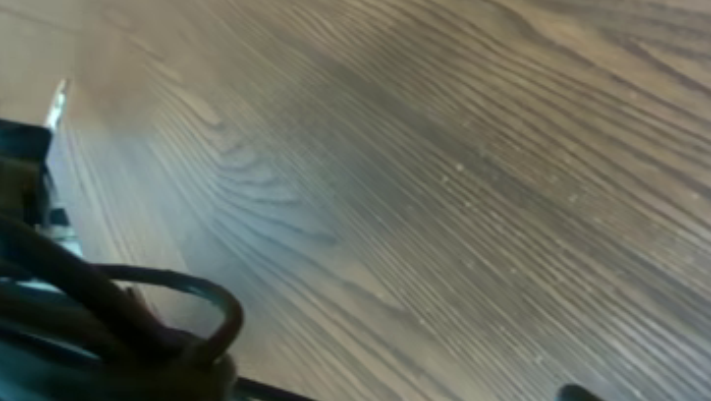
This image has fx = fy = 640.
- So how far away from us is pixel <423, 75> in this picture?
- 34.8 centimetres
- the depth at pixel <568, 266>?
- 27.1 centimetres
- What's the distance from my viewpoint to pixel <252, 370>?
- 44.2 centimetres
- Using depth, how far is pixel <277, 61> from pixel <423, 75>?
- 15.2 centimetres
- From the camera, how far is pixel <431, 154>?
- 33.8 centimetres
